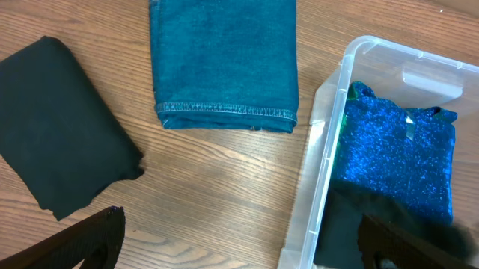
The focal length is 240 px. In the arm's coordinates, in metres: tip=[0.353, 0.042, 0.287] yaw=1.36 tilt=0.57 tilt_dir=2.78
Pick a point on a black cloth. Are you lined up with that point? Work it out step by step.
Black cloth: at (70, 152)
Spot straight below the gripper: (221, 176)
Offset right in the picture ≈ -0.208 m
Offset up in the picture ≈ 0.034 m
Picture right, in the arm's axes = (cos(yaw), sin(yaw)) = (cos(1.36), sin(1.36)) = (0.209, 0.978)
Picture up, in the arm's axes = (-sin(yaw), cos(yaw)) = (-0.978, 0.209)
Move = offset right × picture right + offset up × picture up = -0.208 × (0.209, 0.978) + 0.034 × (-0.978, 0.209) = (-0.077, -0.196) m
New position = tip + move = (0.353, 0.042) + (-0.077, -0.196) = (0.276, -0.154) m
Distance to move = √((-0.077)² + (-0.196)²) = 0.211 m
Lined up (within 0.02 m)? 0.211 ≥ 0.02, so no
